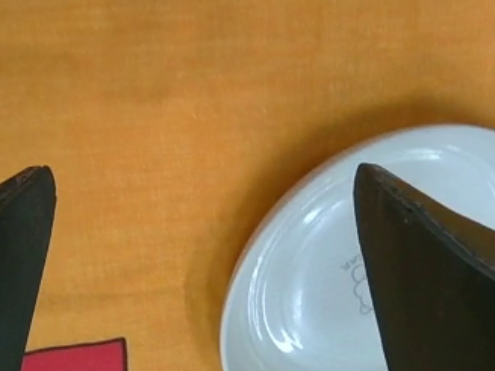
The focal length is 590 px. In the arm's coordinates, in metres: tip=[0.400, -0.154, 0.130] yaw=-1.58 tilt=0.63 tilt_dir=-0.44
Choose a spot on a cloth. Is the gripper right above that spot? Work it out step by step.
Cloth: at (168, 5)
Going straight down, the gripper lands at: (132, 79)
Offset right in the picture ≈ 0.016 m
Offset up in the picture ≈ 0.030 m
Picture right, in the arm's axes = (cos(yaw), sin(yaw)) = (cos(-1.58), sin(-1.58)) = (-0.009, -1.000)
Picture up, in the arm's axes = (-sin(yaw), cos(yaw)) = (1.000, -0.009)
Move = offset right · picture right + offset up · picture up = 0.016 · (-0.009, -1.000) + 0.030 · (1.000, -0.009) = (0.030, -0.016) m
Goal = tip + move = (0.400, -0.154) + (0.030, -0.016) = (0.430, -0.170) m
Length of the move = √(0.030² + (-0.016)²) = 0.034 m
Lined up (within 0.02 m)? 0.034 ≥ 0.02, so no
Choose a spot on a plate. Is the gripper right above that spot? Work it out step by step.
Plate: at (303, 362)
Going straight down, the gripper lands at: (132, 79)
Offset right in the picture ≈ 0.088 m
Offset up in the picture ≈ -0.171 m
Picture right, in the arm's axes = (cos(yaw), sin(yaw)) = (cos(-1.58), sin(-1.58)) = (-0.009, -1.000)
Picture up, in the arm's axes = (-sin(yaw), cos(yaw)) = (1.000, -0.009)
Move = offset right · picture right + offset up · picture up = 0.088 · (-0.009, -1.000) + (-0.171) · (1.000, -0.009) = (-0.172, -0.086) m
Goal = tip + move = (0.400, -0.154) + (-0.172, -0.086) = (0.228, -0.240) m
Length of the move = √((-0.172)² + (-0.086)²) = 0.192 m
Lined up (within 0.02 m)? 0.192 ≥ 0.02, so no
